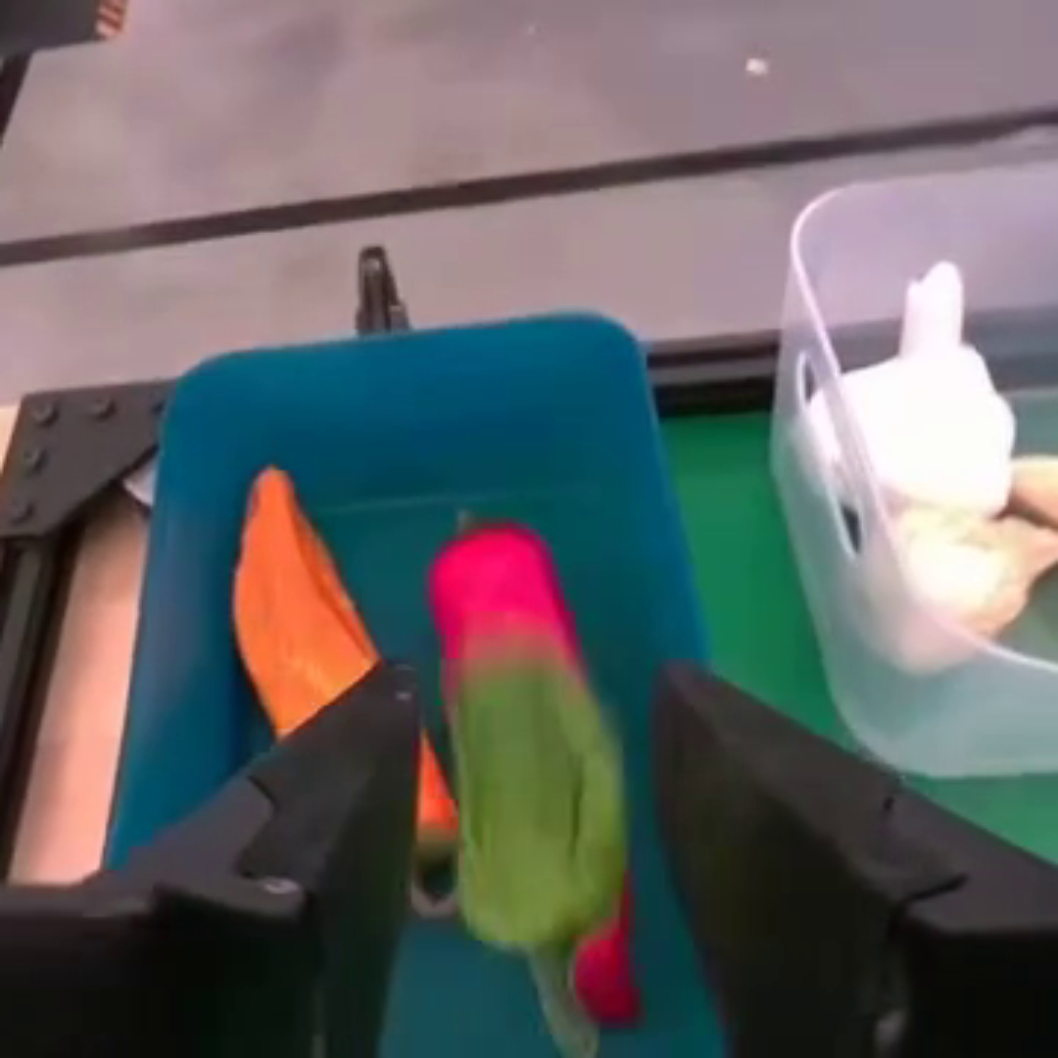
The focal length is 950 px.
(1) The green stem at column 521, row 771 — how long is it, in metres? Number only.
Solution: 0.062
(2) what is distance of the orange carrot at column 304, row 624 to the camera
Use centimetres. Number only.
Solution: 25.5
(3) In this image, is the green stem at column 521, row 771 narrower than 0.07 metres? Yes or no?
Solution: yes
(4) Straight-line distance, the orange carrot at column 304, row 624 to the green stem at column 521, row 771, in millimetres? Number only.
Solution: 80
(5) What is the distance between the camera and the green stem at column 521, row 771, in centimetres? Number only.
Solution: 20.1
